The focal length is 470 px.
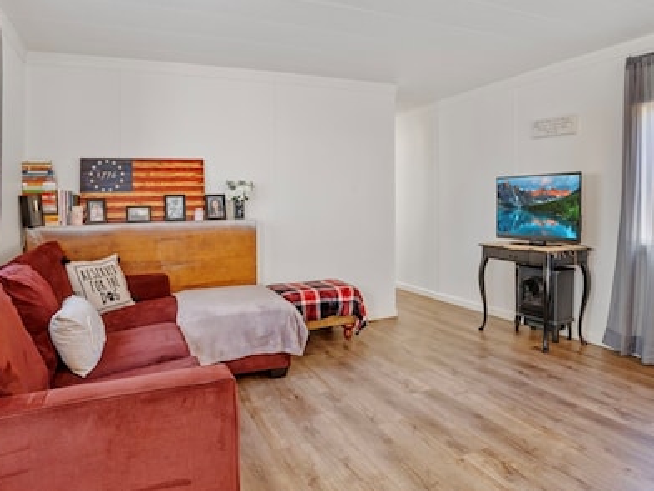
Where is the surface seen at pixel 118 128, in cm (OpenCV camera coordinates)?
(-181, -103, 413)

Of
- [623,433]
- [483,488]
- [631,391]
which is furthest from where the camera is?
[631,391]

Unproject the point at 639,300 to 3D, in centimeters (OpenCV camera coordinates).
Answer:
(242, 41, 358)

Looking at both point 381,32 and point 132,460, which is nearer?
point 132,460

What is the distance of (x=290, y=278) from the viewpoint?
4.75m

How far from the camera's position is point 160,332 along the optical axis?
2.88 m

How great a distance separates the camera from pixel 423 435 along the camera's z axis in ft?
8.59

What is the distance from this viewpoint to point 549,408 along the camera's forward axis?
2.89 metres

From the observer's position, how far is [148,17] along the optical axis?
310 centimetres

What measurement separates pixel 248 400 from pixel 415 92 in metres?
3.80

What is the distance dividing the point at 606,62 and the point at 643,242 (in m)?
1.54

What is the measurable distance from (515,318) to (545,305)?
71 centimetres

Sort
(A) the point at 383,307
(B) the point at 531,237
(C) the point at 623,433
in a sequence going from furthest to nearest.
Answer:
1. (A) the point at 383,307
2. (B) the point at 531,237
3. (C) the point at 623,433

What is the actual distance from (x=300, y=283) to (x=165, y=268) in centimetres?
118

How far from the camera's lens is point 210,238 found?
4.25m

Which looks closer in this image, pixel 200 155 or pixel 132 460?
pixel 132 460

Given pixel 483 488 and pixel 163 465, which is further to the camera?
pixel 483 488

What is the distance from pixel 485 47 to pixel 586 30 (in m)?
0.74

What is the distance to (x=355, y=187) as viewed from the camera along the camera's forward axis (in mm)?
4978

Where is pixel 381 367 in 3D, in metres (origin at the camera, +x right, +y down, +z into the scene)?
(0.43, 0.91, 3.66)

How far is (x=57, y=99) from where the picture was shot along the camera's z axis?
3.98 meters

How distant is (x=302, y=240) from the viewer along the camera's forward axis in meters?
4.80

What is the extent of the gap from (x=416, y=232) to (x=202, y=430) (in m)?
5.04
